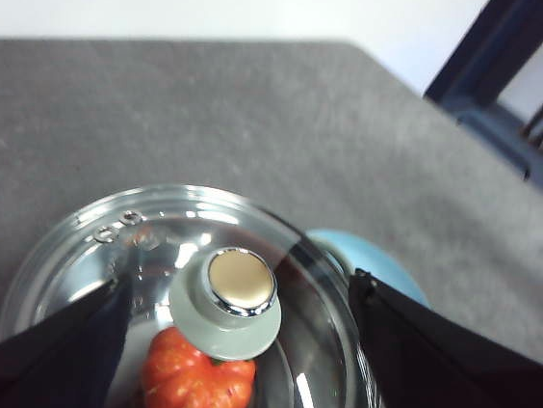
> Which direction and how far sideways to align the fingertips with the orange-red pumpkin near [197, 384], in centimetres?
left: 3.0 cm
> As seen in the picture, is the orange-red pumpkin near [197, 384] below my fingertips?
yes
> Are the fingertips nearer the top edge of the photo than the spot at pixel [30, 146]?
no
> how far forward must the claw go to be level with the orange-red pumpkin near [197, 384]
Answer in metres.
0.118 m
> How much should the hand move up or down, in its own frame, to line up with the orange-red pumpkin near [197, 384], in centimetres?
down: 15.1 cm
